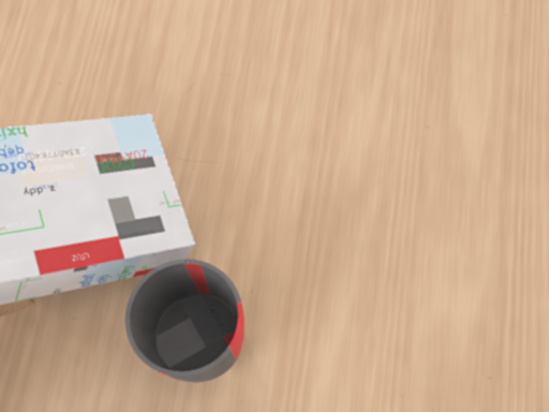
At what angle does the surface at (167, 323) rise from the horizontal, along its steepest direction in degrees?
1

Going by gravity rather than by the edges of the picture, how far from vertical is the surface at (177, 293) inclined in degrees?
5

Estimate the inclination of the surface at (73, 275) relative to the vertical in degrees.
0

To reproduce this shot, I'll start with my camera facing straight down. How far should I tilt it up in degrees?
20

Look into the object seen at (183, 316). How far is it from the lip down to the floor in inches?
3

